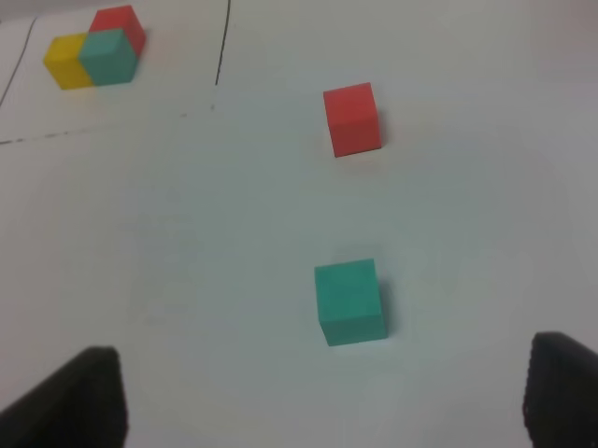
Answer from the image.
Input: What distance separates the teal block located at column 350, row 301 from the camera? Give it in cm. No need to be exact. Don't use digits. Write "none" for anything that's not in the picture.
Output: Thirty-five centimetres.
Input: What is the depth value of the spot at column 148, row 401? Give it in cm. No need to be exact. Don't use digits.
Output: Thirty-seven centimetres.
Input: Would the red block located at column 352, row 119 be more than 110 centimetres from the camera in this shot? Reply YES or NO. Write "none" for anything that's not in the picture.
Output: NO.
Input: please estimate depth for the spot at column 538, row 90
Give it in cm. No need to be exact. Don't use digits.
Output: Forty-eight centimetres.
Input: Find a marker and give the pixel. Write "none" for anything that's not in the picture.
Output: none
